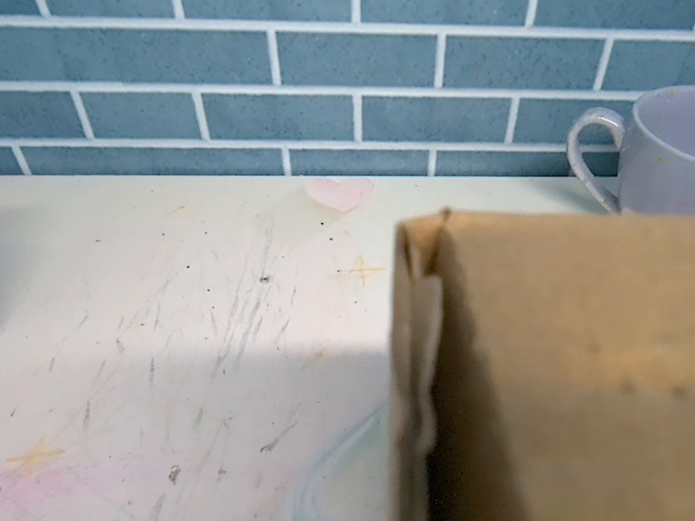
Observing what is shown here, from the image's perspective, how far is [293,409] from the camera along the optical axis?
26.2 centimetres

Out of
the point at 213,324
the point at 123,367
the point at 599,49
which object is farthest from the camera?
the point at 599,49

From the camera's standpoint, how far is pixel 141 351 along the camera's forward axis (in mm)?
300

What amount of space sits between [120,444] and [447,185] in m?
0.29

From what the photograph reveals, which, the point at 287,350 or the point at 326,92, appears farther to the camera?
the point at 326,92

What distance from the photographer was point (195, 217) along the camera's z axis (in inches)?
15.82

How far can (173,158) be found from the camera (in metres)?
0.49

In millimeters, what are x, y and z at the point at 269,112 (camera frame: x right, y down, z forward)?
(-61, -107, 464)

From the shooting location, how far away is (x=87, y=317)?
0.33 meters

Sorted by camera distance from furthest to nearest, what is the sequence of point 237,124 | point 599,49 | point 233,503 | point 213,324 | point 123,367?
point 237,124 > point 599,49 > point 213,324 > point 123,367 > point 233,503

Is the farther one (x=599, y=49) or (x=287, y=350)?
(x=599, y=49)

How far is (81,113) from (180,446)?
32.0 centimetres

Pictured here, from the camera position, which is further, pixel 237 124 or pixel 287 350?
pixel 237 124

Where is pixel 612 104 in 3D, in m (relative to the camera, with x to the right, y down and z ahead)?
(0.218, -0.116, 0.442)

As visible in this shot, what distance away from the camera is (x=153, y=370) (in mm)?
289

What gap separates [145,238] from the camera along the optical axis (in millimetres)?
385

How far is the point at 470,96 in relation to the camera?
0.45 metres

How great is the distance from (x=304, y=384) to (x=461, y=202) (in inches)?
7.91

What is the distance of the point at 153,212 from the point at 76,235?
52mm

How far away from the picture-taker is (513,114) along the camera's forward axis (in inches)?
17.81

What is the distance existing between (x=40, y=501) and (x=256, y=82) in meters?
0.32

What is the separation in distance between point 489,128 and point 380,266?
18.1 centimetres

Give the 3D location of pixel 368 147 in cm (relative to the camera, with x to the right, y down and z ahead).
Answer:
(1.9, -8.5, 47.6)
